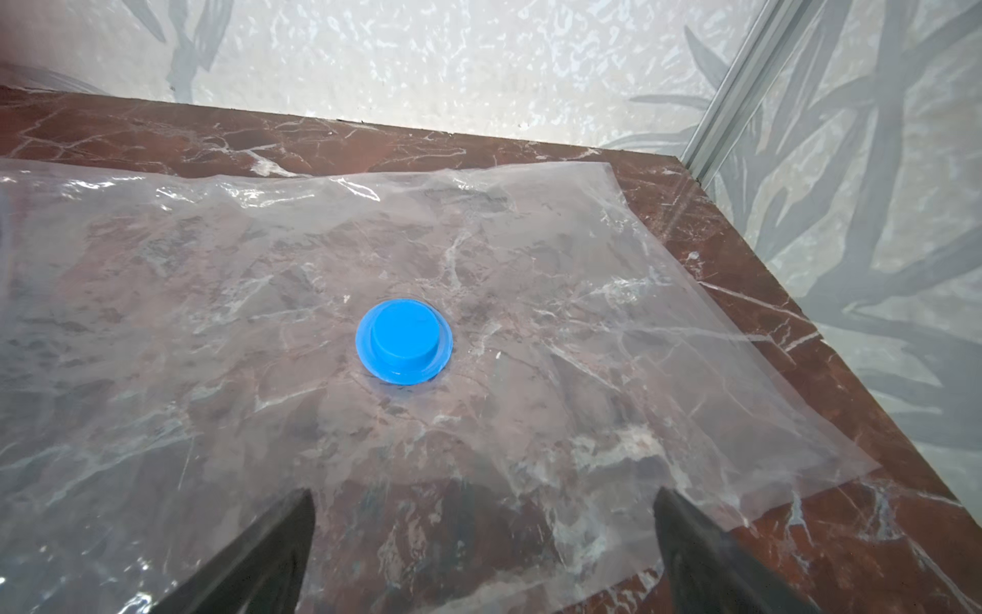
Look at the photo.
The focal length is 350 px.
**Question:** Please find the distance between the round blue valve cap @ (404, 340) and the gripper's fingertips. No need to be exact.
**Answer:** The straight-line distance between the gripper tips and the round blue valve cap @ (404, 340) is 11 cm.

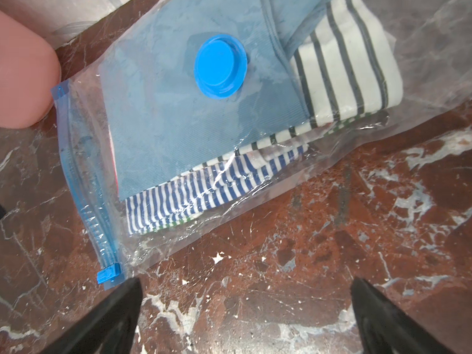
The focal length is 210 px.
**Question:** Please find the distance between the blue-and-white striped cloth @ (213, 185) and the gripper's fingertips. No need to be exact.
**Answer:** The straight-line distance between the gripper tips and the blue-and-white striped cloth @ (213, 185) is 13 cm.

